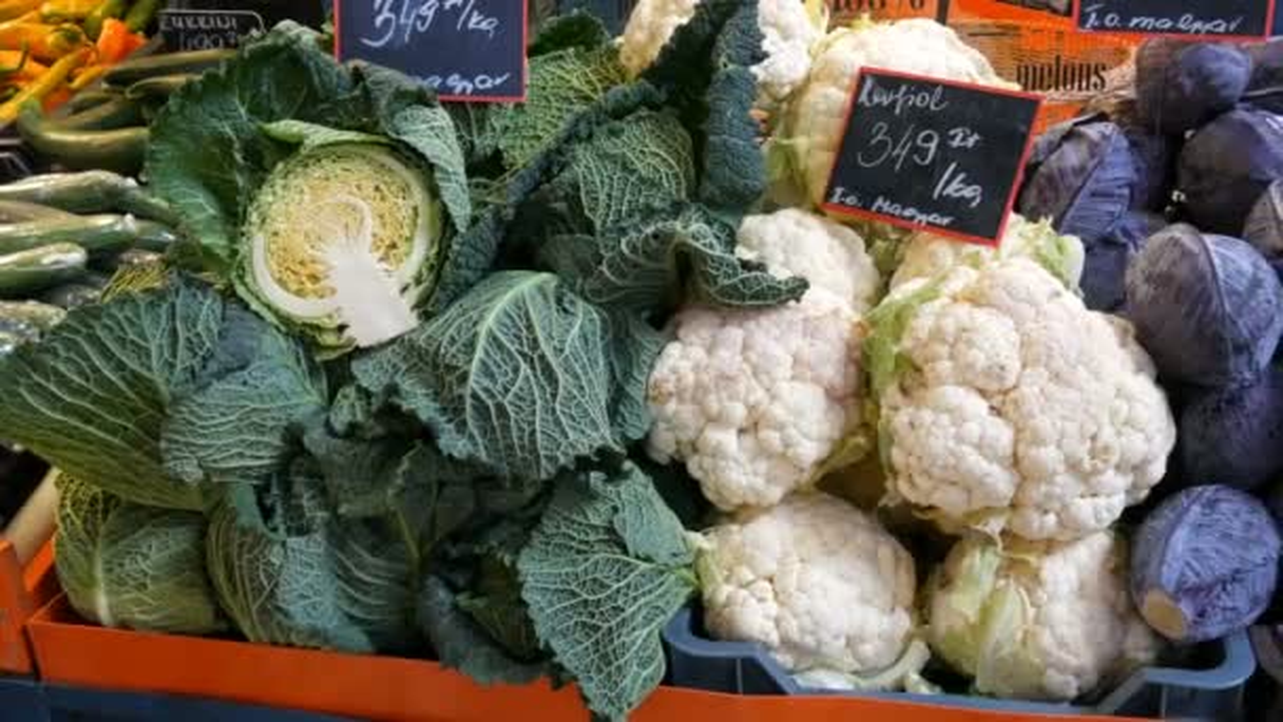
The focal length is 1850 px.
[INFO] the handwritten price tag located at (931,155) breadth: 4.8 inches
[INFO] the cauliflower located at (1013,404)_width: 7.8 inches
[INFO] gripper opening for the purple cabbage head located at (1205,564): 3.8 inches
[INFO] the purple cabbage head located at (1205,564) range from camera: 42.6 inches
